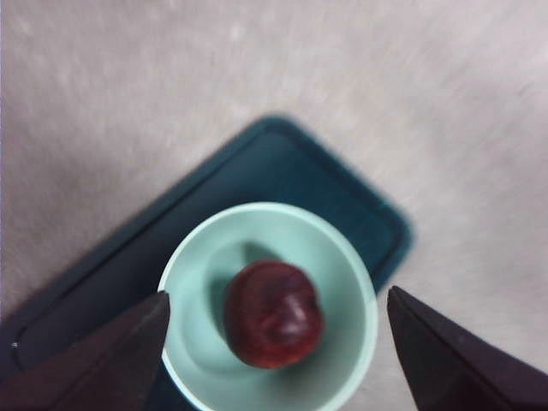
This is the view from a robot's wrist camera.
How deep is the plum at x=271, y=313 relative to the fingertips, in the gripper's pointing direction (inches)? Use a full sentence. The axial distance from the jaws to the plum at x=271, y=313 is 2.9 in.
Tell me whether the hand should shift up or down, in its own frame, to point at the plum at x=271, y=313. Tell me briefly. Shift down.
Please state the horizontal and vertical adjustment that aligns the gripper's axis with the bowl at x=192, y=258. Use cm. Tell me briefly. Go 5.5 cm to the left and 4.2 cm down.
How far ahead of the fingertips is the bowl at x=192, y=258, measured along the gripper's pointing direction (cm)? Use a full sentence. The gripper's remaining advance to be level with the bowl at x=192, y=258 is 10.5 cm.
